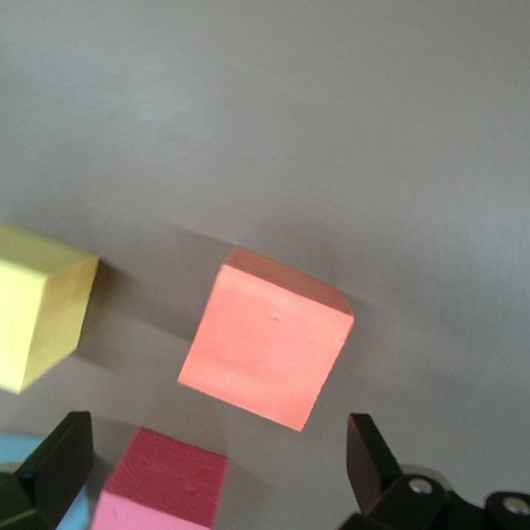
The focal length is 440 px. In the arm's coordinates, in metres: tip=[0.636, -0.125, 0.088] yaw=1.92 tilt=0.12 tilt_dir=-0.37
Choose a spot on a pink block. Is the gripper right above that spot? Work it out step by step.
Pink block: pixel (273, 327)
Going straight down, the gripper lands at: (229, 398)
Error right in the picture: about 0.020 m
Error up in the picture: about 0.034 m
Picture right, in the arm's axes = (cos(yaw), sin(yaw)) = (cos(1.92), sin(1.92)) = (-0.342, 0.940)
Picture up, in the arm's axes = (-sin(yaw), cos(yaw)) = (-0.940, -0.342)
Move = error right * picture right + error up * picture up = 0.020 * (-0.342, 0.940) + 0.034 * (-0.940, -0.342) = (-0.039, 0.007) m
New position = tip + move = (0.636, -0.125) + (-0.039, 0.007) = (0.597, -0.118) m
Distance to move = sqrt((-0.039)^2 + 0.007^2) = 0.040 m
Lined up (within 0.02 m)? 0.040 >= 0.02, so no
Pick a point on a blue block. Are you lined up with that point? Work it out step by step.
Blue block: pixel (2, 448)
Going straight down, the gripper lands at: (229, 398)
Error right in the picture: about -0.152 m
Error up in the picture: about -0.065 m
Picture right, in the arm's axes = (cos(yaw), sin(yaw)) = (cos(1.92), sin(1.92)) = (-0.342, 0.940)
Picture up, in the arm's axes = (-sin(yaw), cos(yaw)) = (-0.940, -0.342)
Move = error right * picture right + error up * picture up = -0.152 * (-0.342, 0.940) + (-0.065) * (-0.940, -0.342) = (0.113, -0.121) m
New position = tip + move = (0.636, -0.125) + (0.113, -0.121) = (0.749, -0.246) m
Distance to move = sqrt(0.113^2 + (-0.121)^2) = 0.166 m
Lined up (within 0.02 m)? 0.166 >= 0.02, so no
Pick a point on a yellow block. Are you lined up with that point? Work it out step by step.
Yellow block: pixel (0, 291)
Going straight down, the gripper lands at: (229, 398)
Error right in the picture: about -0.106 m
Error up in the picture: about 0.049 m
Picture right, in the arm's axes = (cos(yaw), sin(yaw)) = (cos(1.92), sin(1.92)) = (-0.342, 0.940)
Picture up, in the arm's axes = (-sin(yaw), cos(yaw)) = (-0.940, -0.342)
Move = error right * picture right + error up * picture up = -0.106 * (-0.342, 0.940) + 0.049 * (-0.940, -0.342) = (-0.010, -0.116) m
New position = tip + move = (0.636, -0.125) + (-0.010, -0.116) = (0.626, -0.241) m
Distance to move = sqrt((-0.010)^2 + (-0.116)^2) = 0.116 m
Lined up (within 0.02 m)? 0.116 >= 0.02, so no
